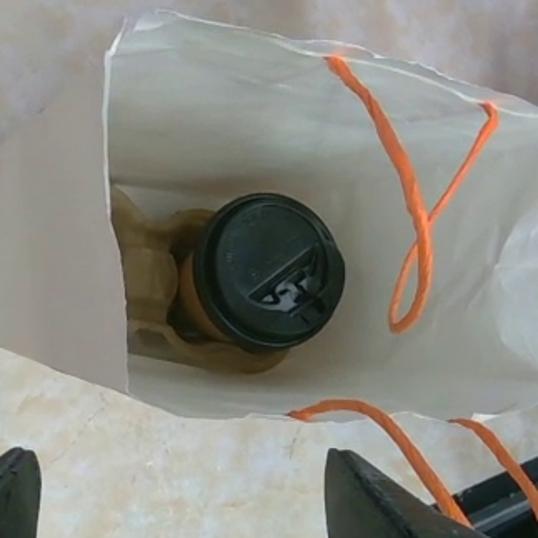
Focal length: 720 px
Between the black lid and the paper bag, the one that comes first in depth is the paper bag.
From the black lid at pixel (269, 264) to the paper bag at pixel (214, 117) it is 0.093 m.
